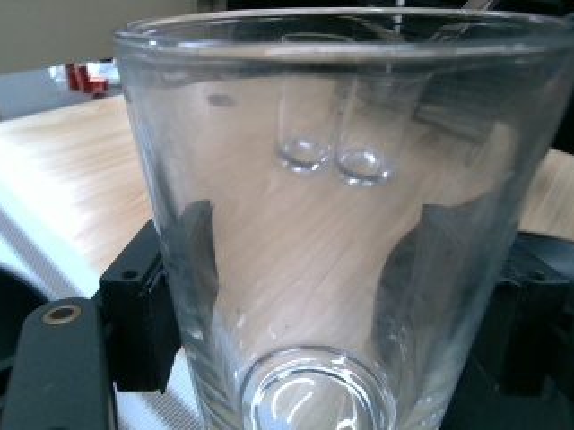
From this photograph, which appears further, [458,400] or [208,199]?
[458,400]

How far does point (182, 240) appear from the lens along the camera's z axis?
0.07 m

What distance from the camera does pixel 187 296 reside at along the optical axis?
0.07 meters

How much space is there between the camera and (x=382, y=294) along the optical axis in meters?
0.07

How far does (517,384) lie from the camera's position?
0.08m

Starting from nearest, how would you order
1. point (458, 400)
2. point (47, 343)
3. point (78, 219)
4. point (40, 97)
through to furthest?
1. point (47, 343)
2. point (458, 400)
3. point (78, 219)
4. point (40, 97)

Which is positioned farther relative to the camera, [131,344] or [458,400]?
[458,400]

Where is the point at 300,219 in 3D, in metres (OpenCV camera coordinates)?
(0.002, 0.001, 0.058)

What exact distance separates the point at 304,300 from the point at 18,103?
7.489ft

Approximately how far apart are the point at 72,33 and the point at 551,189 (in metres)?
1.58

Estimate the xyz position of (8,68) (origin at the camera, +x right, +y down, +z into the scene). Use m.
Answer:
(-0.948, -0.497, 1.278)

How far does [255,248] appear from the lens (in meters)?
0.06

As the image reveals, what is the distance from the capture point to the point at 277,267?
0.206ft

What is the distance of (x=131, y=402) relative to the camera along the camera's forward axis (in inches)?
6.75

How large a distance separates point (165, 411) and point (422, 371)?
136 mm

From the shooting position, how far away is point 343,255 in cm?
6.1

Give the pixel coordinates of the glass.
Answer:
[329, 180]

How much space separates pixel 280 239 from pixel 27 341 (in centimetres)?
4.3
